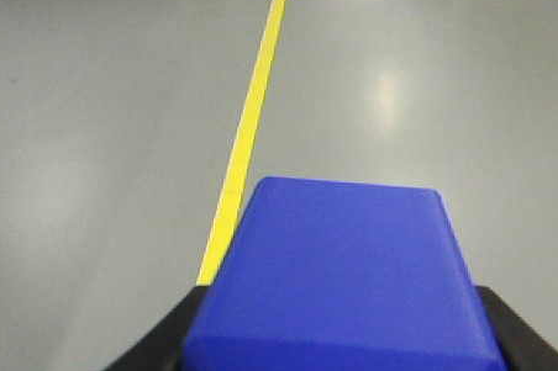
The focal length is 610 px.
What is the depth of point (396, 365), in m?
0.087
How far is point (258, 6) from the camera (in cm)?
261.1
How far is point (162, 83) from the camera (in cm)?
206.0
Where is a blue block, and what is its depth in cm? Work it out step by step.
Location: (346, 370)
Opposite edges: (188, 335), (493, 335)
Apparent size = 493 - 188 = 305 px
True size ≈ 4.6 cm
Depth = focal length * true size / apparent size = 610 * 4.6 / 305 = 9.2 cm
